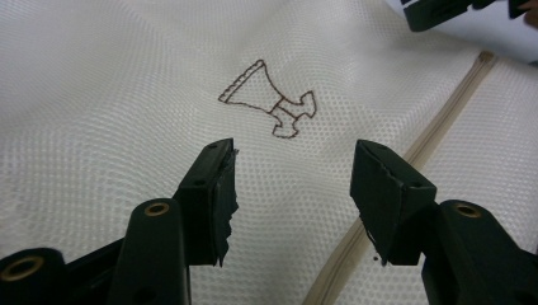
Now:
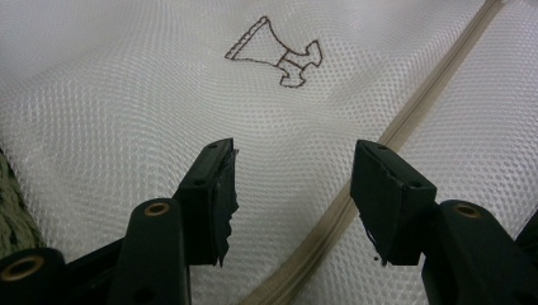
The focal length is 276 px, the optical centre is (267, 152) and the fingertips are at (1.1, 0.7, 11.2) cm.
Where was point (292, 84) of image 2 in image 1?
[285, 134]
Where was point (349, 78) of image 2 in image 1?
[342, 133]
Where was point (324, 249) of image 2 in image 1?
out of view
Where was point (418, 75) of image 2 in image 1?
[409, 136]
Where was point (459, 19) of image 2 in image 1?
[449, 80]
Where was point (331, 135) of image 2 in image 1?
[322, 194]
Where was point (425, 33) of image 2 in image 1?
[417, 93]
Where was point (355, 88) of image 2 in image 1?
[347, 145]
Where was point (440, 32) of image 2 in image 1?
[431, 92]
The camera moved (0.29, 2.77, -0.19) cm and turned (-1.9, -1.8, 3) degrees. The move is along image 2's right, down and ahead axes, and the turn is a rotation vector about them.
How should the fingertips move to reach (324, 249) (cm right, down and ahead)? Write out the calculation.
Match in image 1: out of view, so can't triangulate
Depth ≈ 14.6 cm
Right of the camera = (x - centre x) * depth / focal length = (324 - 267) * 14.6 / 276 = 3.0 cm
Down from the camera = (y - centre y) * depth / focal length = (249 - 152) * 14.6 / 276 = 5.1 cm
From the fingertips = (right, down, depth) - fingertips = (3.0, 5.1, 14.6) - (1.1, 0.7, 11.2) = (1.9, 4.4, 3.4) cm
Would the fingertips close on that exact spot? no
